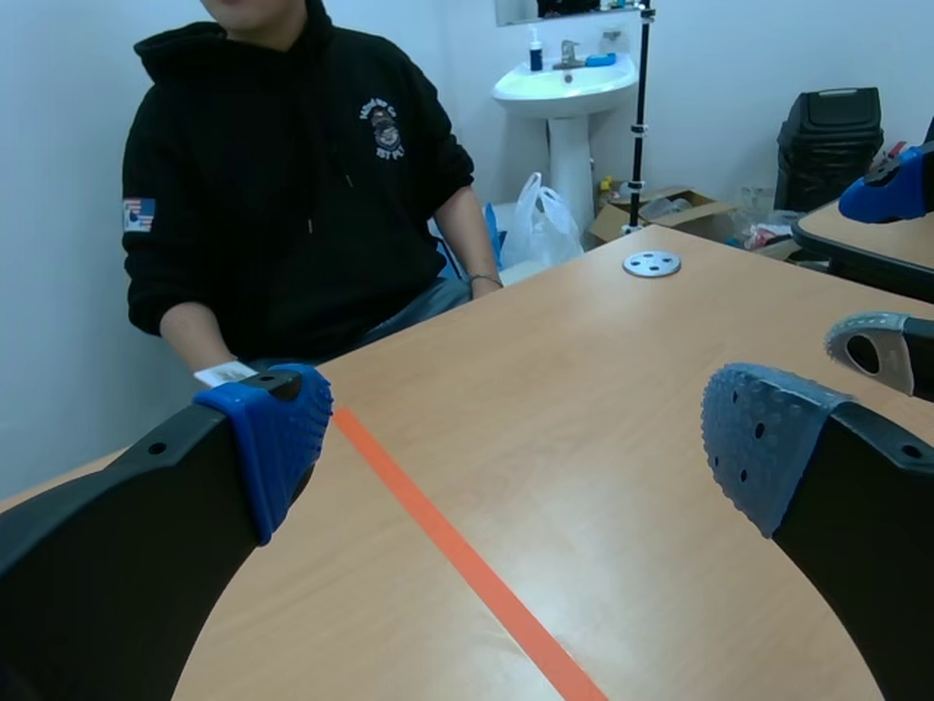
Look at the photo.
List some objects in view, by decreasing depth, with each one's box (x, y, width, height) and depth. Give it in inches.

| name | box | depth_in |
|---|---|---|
| metal faucet | [555, 39, 30, 31] | 91.7 |
| soap bottle | [530, 26, 14, 46] | 90.1 |
| white plastic bag | [502, 172, 82, 97] | 85.2 |
| white pedestal sink | [493, 55, 145, 177] | 82.3 |
| cardboard box | [591, 188, 146, 57] | 81.1 |
| black trash bin | [775, 88, 109, 124] | 79.7 |
| black pole | [630, 0, 25, 229] | 63.5 |
| silver metal disc | [623, 250, 59, 27] | 31.1 |
| orange tape strip | [334, 409, 273, 292] | 13.5 |

